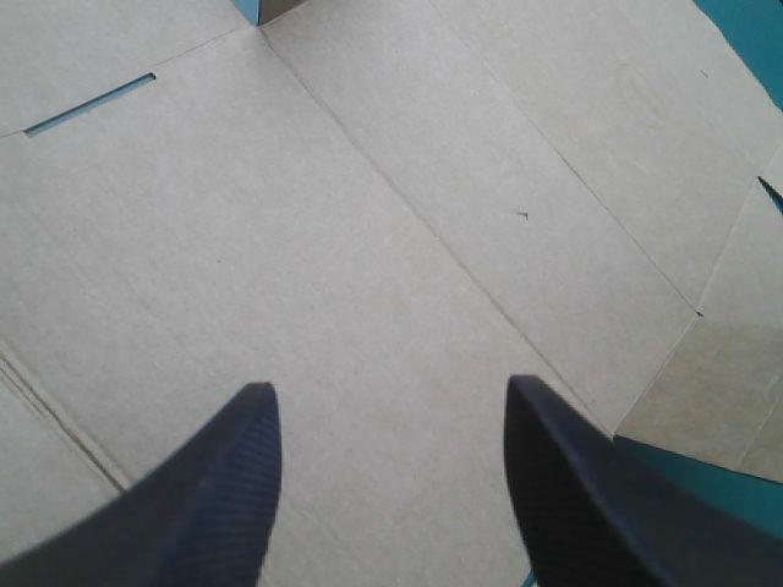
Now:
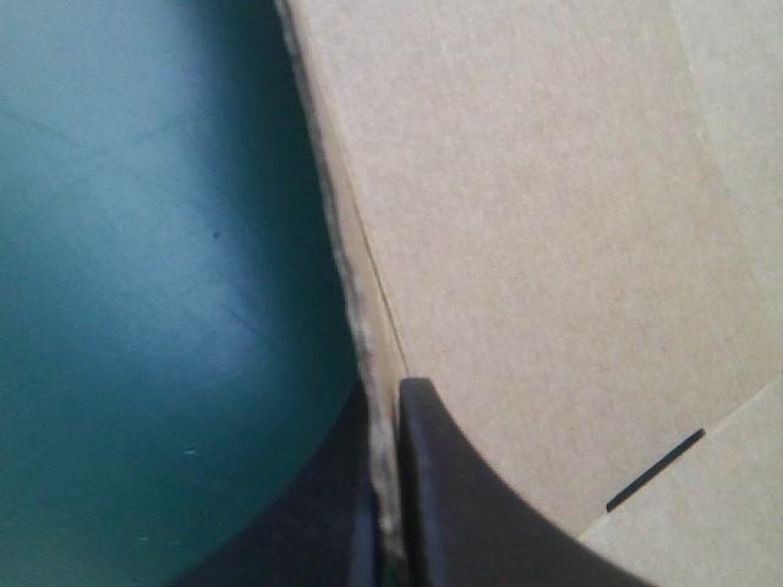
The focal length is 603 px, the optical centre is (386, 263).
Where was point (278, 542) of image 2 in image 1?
on the gripper
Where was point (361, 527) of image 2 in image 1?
on the gripper
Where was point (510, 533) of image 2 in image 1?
on the gripper
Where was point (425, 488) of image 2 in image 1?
on the gripper
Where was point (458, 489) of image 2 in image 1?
on the gripper
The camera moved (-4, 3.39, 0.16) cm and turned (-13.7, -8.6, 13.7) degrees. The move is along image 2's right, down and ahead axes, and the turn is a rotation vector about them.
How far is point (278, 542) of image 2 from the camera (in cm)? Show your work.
In image 1: it moves with the camera, so can't triangulate
Depth by eye ~ 6.7 cm
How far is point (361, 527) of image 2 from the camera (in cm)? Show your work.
In image 1: it moves with the camera, so can't triangulate
Depth by eye ~ 7.0 cm
